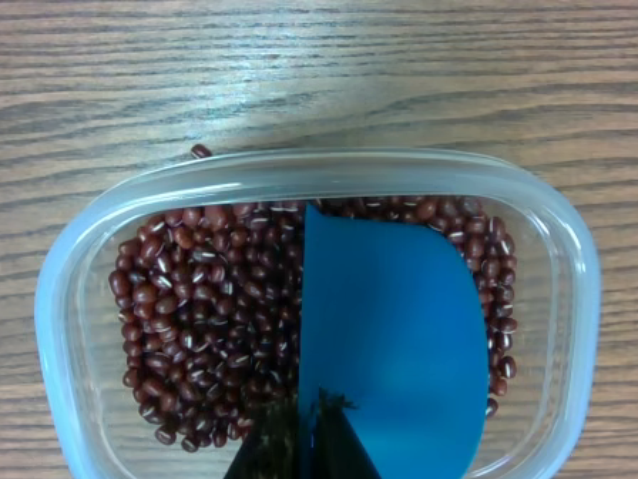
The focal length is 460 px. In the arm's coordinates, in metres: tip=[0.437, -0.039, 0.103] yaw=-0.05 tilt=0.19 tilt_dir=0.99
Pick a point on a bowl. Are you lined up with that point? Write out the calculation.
Bowl: at (557, 251)
Where the gripper would land: (297, 306)
Error right in the picture ≈ 0.074 m
Error up in the picture ≈ 0.025 m
Picture right, in the arm's axes = (cos(yaw), sin(yaw)) = (cos(-0.05), sin(-0.05)) = (0.999, -0.050)
Picture up, in the arm's axes = (-sin(yaw), cos(yaw)) = (0.050, 0.999)
Move = error right * picture right + error up * picture up = 0.074 * (0.999, -0.050) + 0.025 * (0.050, 0.999) = (0.075, 0.021) m
Goal = tip + move = (0.437, -0.039) + (0.075, 0.021) = (0.512, -0.018) m
Length of the move = sqrt(0.075^2 + 0.021^2) = 0.078 m
Lined up (within 0.02 m)? 0.078 >= 0.02, so no
